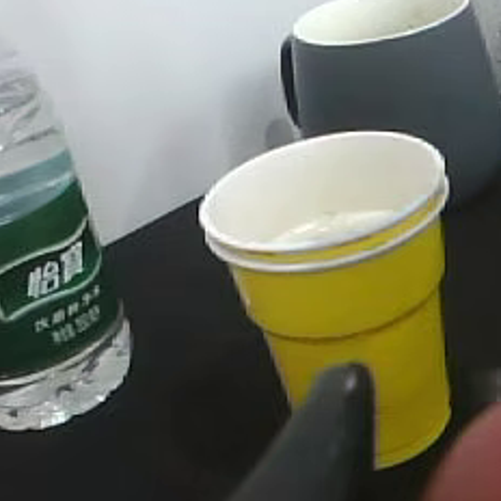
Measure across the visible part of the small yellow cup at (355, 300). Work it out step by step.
Physical size: about 5.8 cm
Edges: (240, 300), (441, 300)
Size in pixels = 441 - 240 = 201 px
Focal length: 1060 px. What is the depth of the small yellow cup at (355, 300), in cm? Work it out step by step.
Depth = focal length * physical size / size in pixels = 1060 * 5.8 / 201 = 30.6 cm
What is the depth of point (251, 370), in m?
0.38
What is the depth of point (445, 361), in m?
0.33
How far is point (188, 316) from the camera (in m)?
0.42
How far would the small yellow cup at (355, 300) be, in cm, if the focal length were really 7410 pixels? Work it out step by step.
Depth = focal length * physical size / size in pixels = 7410 * 5.8 / 201 = 213.8 cm
